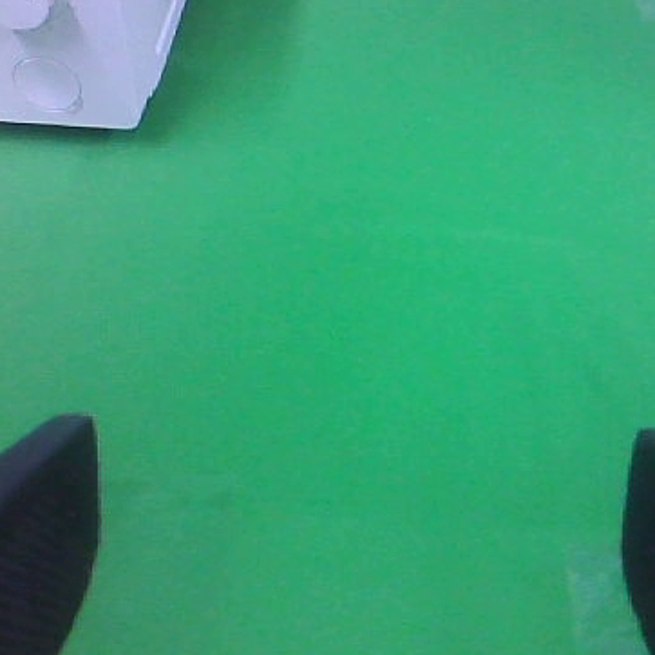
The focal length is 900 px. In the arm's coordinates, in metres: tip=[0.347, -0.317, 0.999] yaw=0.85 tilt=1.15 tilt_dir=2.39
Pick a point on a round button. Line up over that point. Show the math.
Round button: pixel (49, 84)
Spot straight below the gripper: below the picture
Offset right in the picture ≈ -0.154 m
Offset up in the picture ≈ 0.347 m
Picture right, in the arm's axes = (cos(yaw), sin(yaw)) = (cos(0.85), sin(0.85)) = (0.660, 0.751)
Picture up, in the arm's axes = (-sin(yaw), cos(yaw)) = (-0.751, 0.660)
Move = offset right * picture right + offset up * picture up = -0.154 * (0.660, 0.751) + 0.347 * (-0.751, 0.660) = (-0.362, 0.113) m
Goal = tip + move = (0.347, -0.317) + (-0.362, 0.113) = (-0.015, -0.204) m
Distance to move = sqrt((-0.362)^2 + 0.113^2) = 0.379 m
Already lined up (within 0.02 m)? 0.379 >= 0.02, so no
